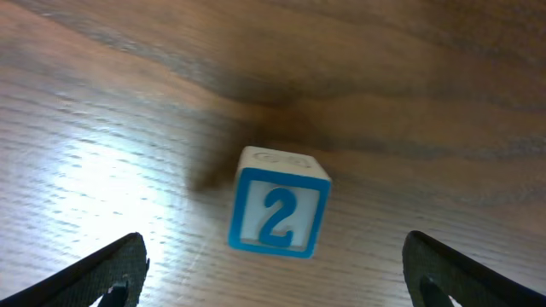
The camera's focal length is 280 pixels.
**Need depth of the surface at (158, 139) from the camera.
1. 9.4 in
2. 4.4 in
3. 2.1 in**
2.

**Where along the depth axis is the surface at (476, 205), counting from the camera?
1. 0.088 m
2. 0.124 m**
2.

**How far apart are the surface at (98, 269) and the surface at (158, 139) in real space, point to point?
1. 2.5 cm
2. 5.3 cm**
2.

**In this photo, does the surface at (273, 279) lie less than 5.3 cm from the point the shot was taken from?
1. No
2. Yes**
1.

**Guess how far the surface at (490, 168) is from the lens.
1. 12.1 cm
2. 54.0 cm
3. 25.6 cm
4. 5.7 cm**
1.

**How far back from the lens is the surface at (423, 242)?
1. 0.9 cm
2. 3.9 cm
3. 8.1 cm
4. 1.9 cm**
3.

